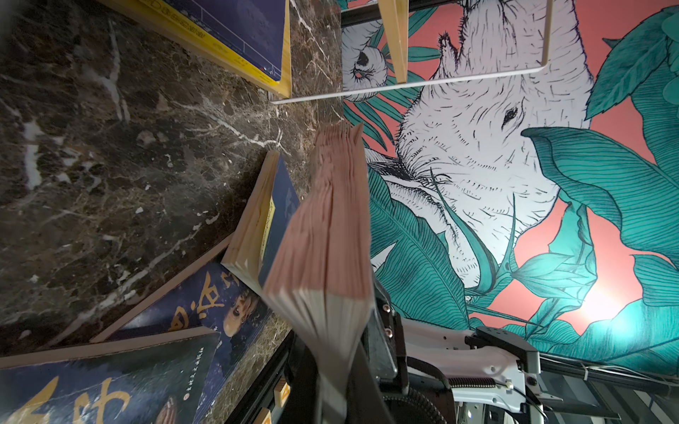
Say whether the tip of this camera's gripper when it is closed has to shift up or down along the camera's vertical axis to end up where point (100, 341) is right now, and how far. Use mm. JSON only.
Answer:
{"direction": "down", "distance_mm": 42}

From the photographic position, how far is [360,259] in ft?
0.279

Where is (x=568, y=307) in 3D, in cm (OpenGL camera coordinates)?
(71.0, -28.9, -71.6)

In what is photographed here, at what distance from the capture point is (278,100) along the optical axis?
37.3 cm

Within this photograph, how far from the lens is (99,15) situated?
0.583 feet

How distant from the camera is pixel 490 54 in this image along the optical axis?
666 mm

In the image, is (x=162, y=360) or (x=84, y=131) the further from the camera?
(x=162, y=360)

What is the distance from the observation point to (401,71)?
274mm

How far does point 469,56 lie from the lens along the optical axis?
2.240 feet

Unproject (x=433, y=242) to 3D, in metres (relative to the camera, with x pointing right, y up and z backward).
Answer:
(0.342, -0.119, -0.804)

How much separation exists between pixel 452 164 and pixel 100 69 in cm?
78.6

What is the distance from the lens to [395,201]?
32.39 inches

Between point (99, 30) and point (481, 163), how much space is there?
2.698ft

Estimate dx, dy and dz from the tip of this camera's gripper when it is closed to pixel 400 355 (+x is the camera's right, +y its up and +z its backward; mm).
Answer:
(64, -79, -124)

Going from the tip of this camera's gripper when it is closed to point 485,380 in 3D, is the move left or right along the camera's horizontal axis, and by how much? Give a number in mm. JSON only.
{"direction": "right", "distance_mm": 195}

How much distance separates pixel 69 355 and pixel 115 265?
0.204 ft

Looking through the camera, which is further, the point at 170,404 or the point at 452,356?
the point at 452,356

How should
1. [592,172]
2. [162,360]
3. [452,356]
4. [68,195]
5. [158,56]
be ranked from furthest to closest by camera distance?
1. [592,172]
2. [452,356]
3. [158,56]
4. [162,360]
5. [68,195]

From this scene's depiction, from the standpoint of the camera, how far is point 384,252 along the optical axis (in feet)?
2.859

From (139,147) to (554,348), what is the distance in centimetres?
113.2

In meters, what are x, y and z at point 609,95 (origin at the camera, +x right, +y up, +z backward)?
(0.698, 0.255, -0.597)

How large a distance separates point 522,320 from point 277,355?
98.0 cm

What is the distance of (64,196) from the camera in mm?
163

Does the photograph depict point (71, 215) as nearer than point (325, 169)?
No

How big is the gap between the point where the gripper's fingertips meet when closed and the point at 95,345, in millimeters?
182

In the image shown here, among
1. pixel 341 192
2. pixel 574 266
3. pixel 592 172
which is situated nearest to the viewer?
pixel 341 192

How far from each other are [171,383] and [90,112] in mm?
213
